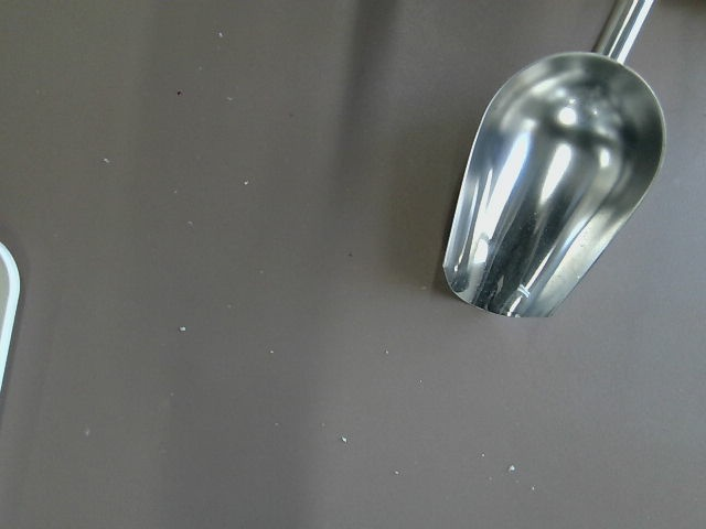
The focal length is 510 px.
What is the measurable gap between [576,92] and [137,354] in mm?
293

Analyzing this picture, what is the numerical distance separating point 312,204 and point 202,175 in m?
0.07

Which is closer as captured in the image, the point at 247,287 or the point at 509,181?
the point at 509,181

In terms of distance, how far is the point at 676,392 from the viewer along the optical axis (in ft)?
1.01

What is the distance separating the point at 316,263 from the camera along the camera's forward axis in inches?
12.14

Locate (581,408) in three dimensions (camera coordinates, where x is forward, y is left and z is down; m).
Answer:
(0.308, -0.137, 0.088)

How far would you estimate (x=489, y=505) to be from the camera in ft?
1.01

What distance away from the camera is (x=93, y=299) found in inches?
12.11

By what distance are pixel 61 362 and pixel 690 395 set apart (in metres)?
0.38

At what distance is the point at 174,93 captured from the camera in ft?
1.01

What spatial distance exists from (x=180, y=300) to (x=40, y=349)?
90 mm

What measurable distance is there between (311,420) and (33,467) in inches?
6.70

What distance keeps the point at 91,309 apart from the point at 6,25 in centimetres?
18.1

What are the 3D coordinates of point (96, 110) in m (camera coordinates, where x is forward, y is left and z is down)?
(0.309, 0.156, -0.092)

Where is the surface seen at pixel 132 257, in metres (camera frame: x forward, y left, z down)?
(0.308, 0.134, -0.003)

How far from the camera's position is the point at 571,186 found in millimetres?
285

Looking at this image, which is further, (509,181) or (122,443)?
(122,443)

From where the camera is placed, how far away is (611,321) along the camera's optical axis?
12.15 inches

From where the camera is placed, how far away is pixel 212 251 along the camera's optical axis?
308 millimetres

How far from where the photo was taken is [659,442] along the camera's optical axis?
308mm

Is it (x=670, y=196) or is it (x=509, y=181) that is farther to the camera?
(x=670, y=196)
